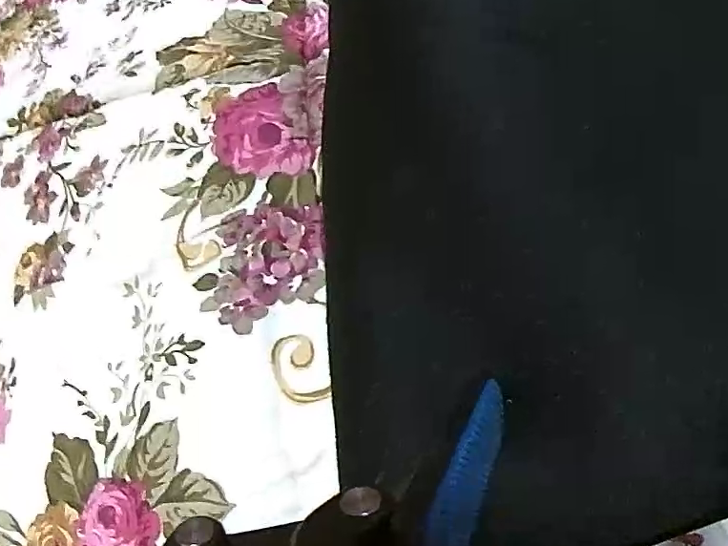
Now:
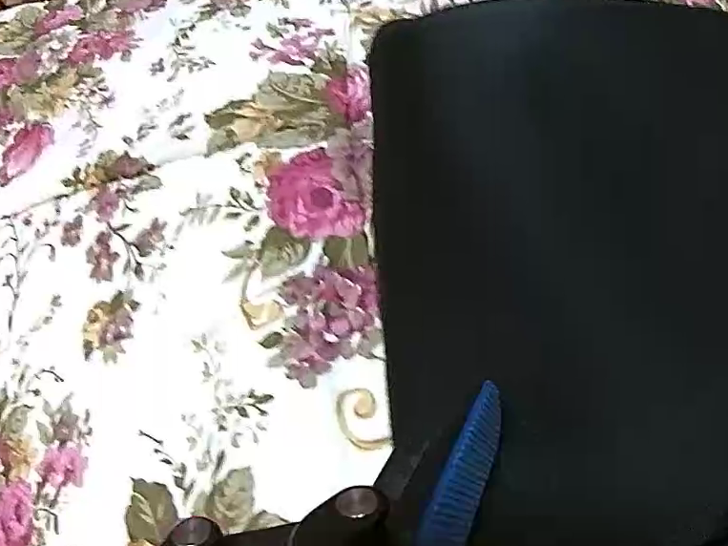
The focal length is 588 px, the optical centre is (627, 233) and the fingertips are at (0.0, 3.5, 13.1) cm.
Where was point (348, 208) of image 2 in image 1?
[297, 145]
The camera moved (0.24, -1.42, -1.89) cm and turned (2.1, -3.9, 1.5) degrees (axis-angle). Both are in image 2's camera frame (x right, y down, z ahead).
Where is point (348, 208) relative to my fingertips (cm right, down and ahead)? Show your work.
Same point in image 1: (297, 145)
Lens distortion: too large to triangulate
Depth by eye ≈ 24.8 cm
Right of the camera ≈ -12.8 cm
Down from the camera ≈ -1.2 cm
From the fingertips = (right, down, depth) − fingertips = (-12.8, -1.2, 24.8) − (0.0, 3.5, 13.1) = (-12.8, -4.7, 11.7) cm
Between the fingers? no
